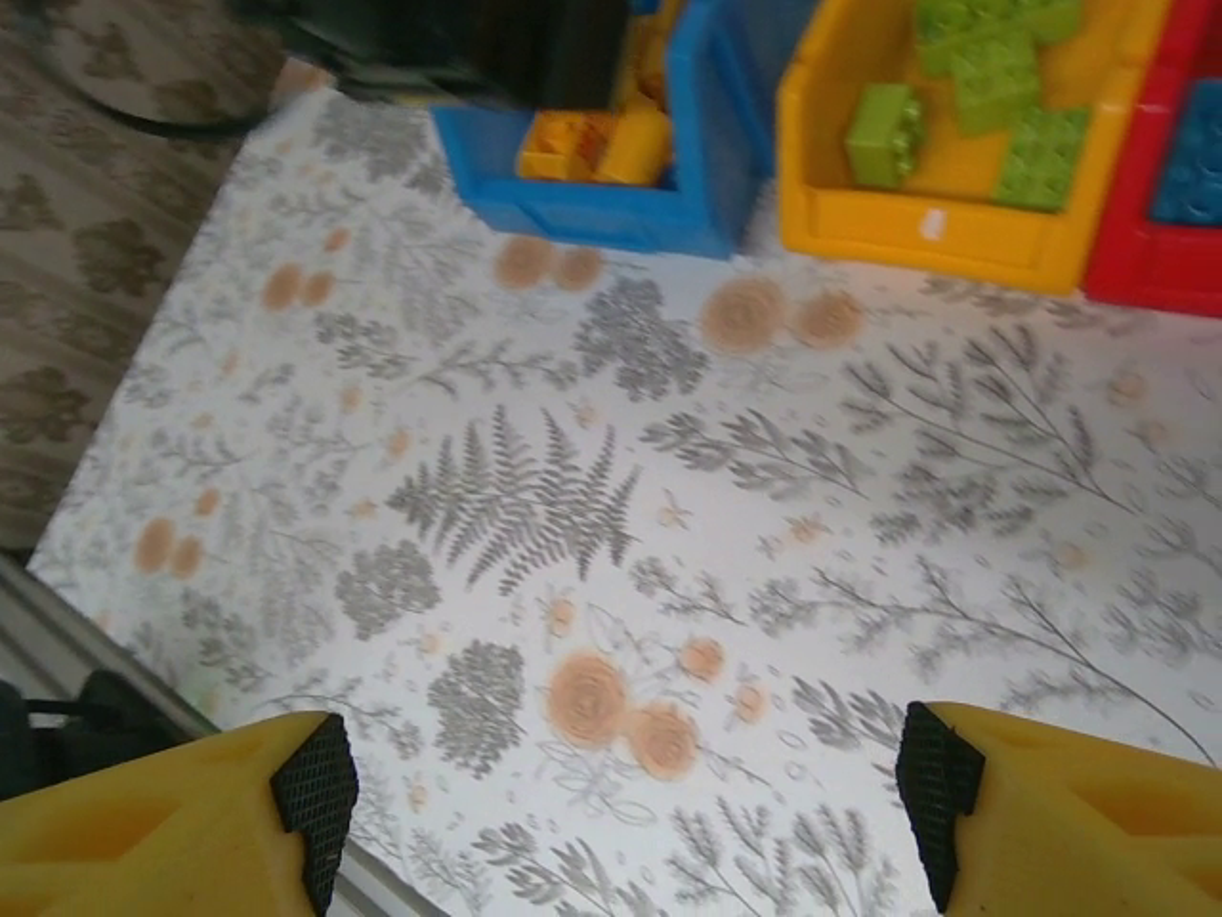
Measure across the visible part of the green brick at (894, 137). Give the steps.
Real span ≈ 3.2 cm
Edge pixels: (851, 125), (919, 145)
Span in the image = √((919 − 851)² + (145 − 125)²) = 71 px
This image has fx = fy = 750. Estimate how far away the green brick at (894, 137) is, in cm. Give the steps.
Distance = focal length × real span / span in the image = 750 × 3.2 / 71 = 33.8 cm
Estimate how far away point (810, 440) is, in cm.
32.6
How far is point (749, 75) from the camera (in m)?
0.319
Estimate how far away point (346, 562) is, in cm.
42.8
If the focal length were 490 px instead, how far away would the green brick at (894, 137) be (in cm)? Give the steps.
Distance = focal length × real span / span in the image = 490 × 3.2 / 71 = 22.1 cm
